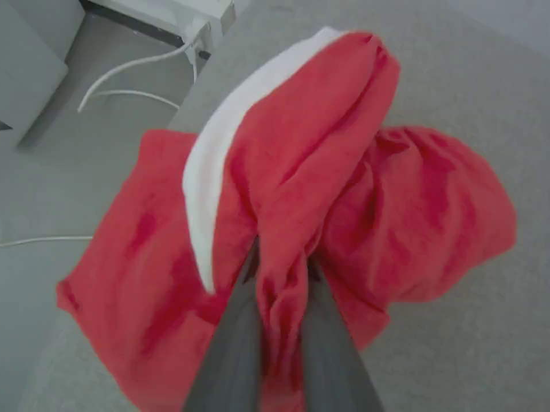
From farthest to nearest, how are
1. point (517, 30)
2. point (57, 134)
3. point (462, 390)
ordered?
1. point (57, 134)
2. point (517, 30)
3. point (462, 390)

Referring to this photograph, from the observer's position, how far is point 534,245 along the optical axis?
0.164 meters

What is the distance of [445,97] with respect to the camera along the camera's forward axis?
0.648 ft

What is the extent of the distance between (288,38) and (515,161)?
0.636ft

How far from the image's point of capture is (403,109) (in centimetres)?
19.4

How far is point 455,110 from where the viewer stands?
0.636 ft

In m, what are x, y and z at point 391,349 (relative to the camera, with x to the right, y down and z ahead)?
(0.064, 0.079, 0.152)

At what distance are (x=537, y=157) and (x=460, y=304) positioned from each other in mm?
124

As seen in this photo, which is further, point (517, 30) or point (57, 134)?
point (57, 134)

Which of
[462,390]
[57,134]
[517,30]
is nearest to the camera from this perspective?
[462,390]

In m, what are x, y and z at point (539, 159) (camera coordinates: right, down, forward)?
(0.188, -0.033, 0.183)

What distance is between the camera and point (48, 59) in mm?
534

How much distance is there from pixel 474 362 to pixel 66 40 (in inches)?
31.35

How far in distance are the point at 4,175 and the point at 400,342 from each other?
28.34 inches

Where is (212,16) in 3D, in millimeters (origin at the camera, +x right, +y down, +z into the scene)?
(-108, -328, 479)

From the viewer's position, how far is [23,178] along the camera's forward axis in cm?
55.3

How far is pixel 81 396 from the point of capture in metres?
0.155

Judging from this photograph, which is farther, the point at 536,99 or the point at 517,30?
the point at 517,30

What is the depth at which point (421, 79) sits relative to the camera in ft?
0.666

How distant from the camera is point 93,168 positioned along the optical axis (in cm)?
55.9

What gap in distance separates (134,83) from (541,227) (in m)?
0.700

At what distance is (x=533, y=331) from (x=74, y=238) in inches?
24.82

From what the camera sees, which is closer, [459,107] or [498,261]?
[498,261]
